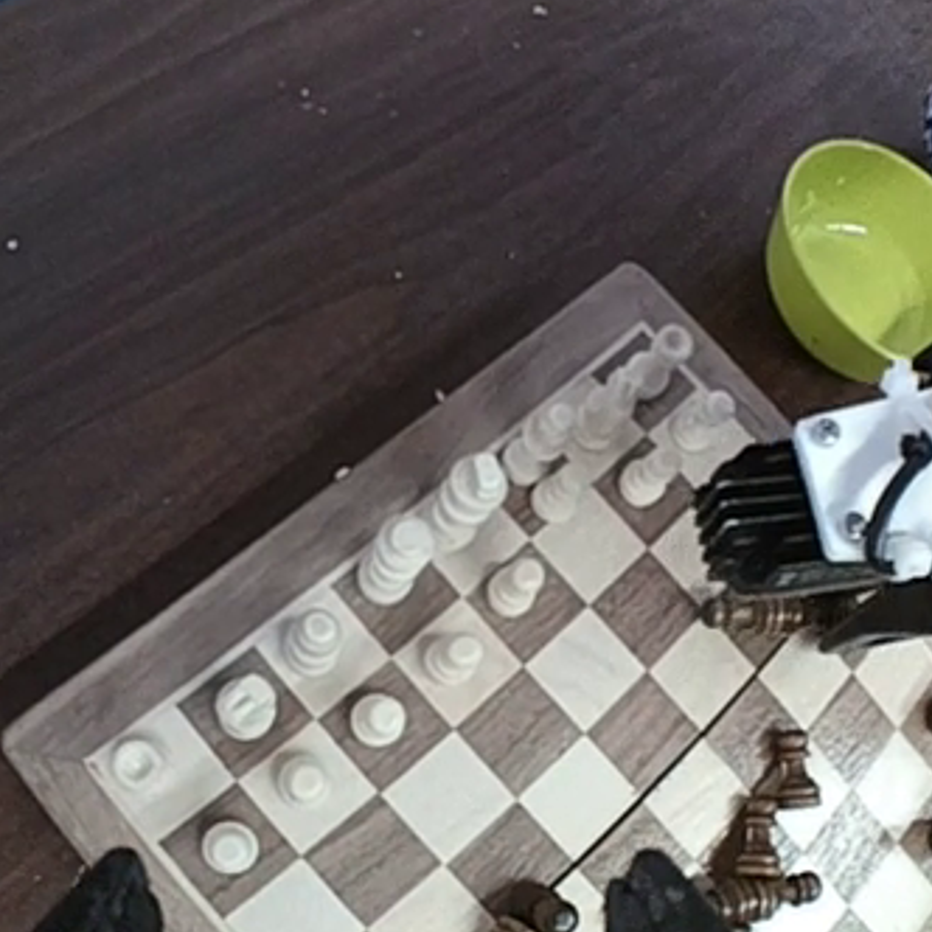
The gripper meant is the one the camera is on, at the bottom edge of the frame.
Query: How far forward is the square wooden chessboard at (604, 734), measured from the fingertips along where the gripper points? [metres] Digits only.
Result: 0.155
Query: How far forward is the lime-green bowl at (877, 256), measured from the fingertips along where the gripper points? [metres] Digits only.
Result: 0.330
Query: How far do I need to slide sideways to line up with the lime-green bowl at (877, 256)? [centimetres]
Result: right 23.0
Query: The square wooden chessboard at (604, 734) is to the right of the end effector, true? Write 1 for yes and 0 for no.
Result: 1
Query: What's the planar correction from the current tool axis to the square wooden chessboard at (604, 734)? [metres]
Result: right 0.071; down 0.126
